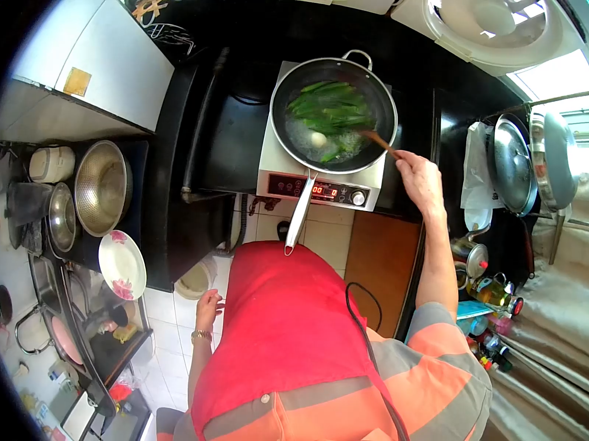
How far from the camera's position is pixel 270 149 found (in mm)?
593

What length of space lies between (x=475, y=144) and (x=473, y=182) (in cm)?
13.4

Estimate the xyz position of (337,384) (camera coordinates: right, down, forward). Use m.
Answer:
(0.038, 0.166, 0.182)

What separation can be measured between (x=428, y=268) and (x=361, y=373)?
27.0 cm

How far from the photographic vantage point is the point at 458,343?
0.206m

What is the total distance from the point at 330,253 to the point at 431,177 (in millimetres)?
1114

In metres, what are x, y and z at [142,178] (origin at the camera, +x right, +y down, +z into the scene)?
(-0.421, -0.117, 0.512)

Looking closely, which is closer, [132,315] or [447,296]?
[447,296]

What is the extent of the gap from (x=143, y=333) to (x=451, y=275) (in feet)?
6.631

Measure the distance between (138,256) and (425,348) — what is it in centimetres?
66.4

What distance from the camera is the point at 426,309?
0.296 m

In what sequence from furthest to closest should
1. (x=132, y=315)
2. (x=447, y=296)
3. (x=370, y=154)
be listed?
(x=132, y=315), (x=370, y=154), (x=447, y=296)

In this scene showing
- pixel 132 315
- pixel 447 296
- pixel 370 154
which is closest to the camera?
pixel 447 296

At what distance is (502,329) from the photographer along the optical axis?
0.478 metres

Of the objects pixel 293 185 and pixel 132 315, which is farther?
pixel 132 315

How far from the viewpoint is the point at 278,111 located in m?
0.552

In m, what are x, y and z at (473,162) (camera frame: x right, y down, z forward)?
(0.572, -0.200, 0.550)

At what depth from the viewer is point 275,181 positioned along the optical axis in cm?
62.2

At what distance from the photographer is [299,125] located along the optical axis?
0.573 meters

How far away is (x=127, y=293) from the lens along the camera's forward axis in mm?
511

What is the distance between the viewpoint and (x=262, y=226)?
141.5 cm

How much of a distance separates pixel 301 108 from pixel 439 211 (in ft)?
1.443
